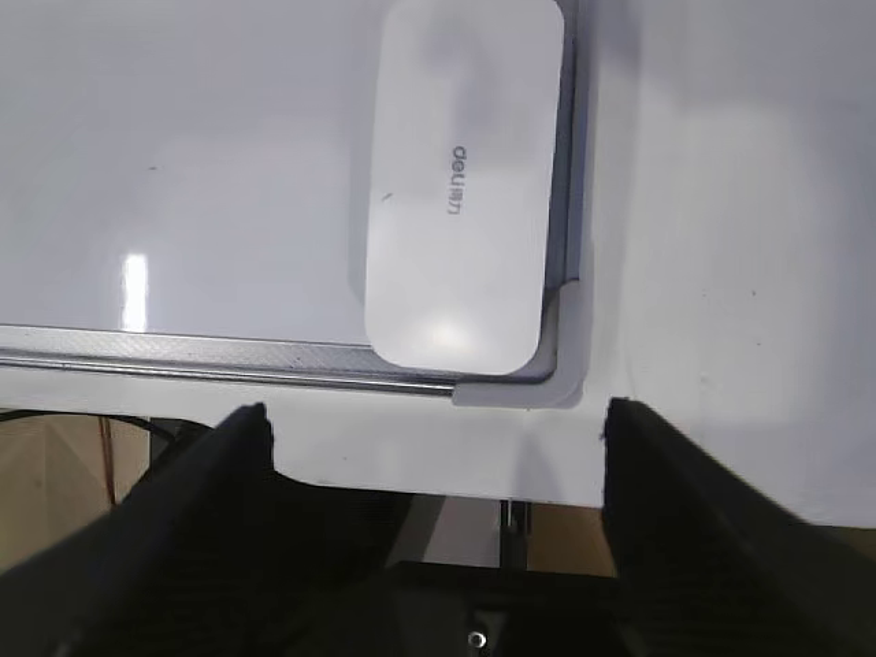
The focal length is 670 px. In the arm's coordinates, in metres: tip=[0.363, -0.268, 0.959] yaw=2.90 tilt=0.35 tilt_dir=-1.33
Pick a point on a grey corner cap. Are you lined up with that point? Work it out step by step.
Grey corner cap: pixel (548, 388)
Spot straight below the gripper: (482, 342)
Gap right in the image ≈ 0.022 m
Gap up in the image ≈ -0.019 m
Image right, in the arm's axes = (cos(yaw), sin(yaw)) = (cos(2.90), sin(2.90)) = (-0.971, 0.239)
Image up, in the arm's axes = (-sin(yaw), cos(yaw)) = (-0.239, -0.971)
Move = gap right × image right + gap up × image up = 0.022 × (-0.971, 0.239) + (-0.019) × (-0.239, -0.971) = (-0.017, 0.024) m
Goal = tip + move = (0.363, -0.268) + (-0.017, 0.024) = (0.346, -0.244) m
Distance to move = √((-0.017)² + 0.024²) = 0.029 m
Lined up (within 0.02 m)? 0.029 ≥ 0.02, so no
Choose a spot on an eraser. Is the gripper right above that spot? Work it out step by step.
Eraser: pixel (464, 185)
Spot straight below the gripper: (482, 342)
Gap right in the image ≈ -0.007 m
Gap up in the image ≈ 0.053 m
Image right, in the arm's axes = (cos(yaw), sin(yaw)) = (cos(2.90), sin(2.90)) = (-0.971, 0.239)
Image up, in the arm's axes = (-sin(yaw), cos(yaw)) = (-0.239, -0.971)
Move = gap right × image right + gap up × image up = -0.007 × (-0.971, 0.239) + 0.053 × (-0.239, -0.971) = (-0.006, -0.053) m
Goal = tip + move = (0.363, -0.268) + (-0.006, -0.053) = (0.357, -0.321) m
Distance to move = √((-0.006)² + (-0.053)²) = 0.053 m
Lined up (within 0.02 m)? 0.053 ≥ 0.02, so no
